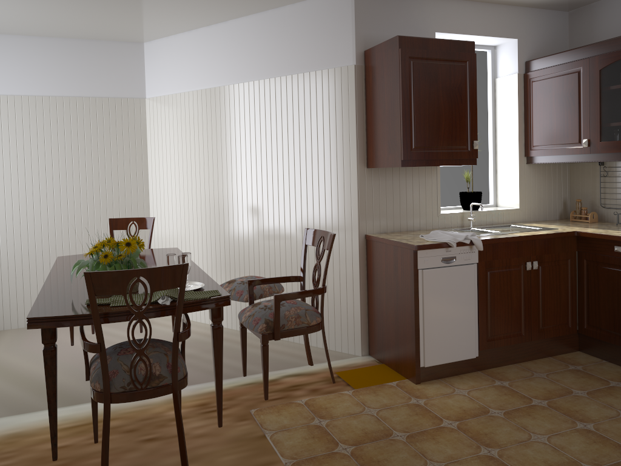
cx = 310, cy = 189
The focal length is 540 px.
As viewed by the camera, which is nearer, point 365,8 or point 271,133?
point 365,8

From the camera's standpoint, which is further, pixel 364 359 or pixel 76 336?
pixel 76 336

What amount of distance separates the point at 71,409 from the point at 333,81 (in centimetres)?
252

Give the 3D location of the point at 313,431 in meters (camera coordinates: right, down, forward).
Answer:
(0.01, 1.16, 2.57)

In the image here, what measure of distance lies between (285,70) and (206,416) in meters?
2.36

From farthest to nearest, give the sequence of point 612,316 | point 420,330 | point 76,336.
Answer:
point 76,336
point 612,316
point 420,330

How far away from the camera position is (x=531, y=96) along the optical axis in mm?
4008

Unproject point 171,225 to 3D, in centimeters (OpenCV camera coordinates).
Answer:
(-122, 31, 471)

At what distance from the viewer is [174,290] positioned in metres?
2.14

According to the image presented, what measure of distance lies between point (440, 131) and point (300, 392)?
1.74 meters

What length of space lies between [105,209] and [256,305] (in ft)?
8.64

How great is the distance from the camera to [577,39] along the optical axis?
4150 millimetres

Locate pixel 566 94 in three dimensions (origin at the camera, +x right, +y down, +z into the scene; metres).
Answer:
(1.77, -0.66, 3.70)

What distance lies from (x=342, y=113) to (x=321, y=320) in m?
1.52

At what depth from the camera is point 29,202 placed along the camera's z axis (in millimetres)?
4518

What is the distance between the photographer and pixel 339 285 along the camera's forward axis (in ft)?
12.1

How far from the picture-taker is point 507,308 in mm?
3317

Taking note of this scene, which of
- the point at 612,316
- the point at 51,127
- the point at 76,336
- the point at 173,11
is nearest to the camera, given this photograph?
the point at 612,316

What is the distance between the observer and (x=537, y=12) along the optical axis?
410cm

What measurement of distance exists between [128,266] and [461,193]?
261 cm

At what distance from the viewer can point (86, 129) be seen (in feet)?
15.3

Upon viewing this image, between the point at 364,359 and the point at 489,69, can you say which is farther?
the point at 489,69

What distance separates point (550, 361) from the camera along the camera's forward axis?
3400 mm
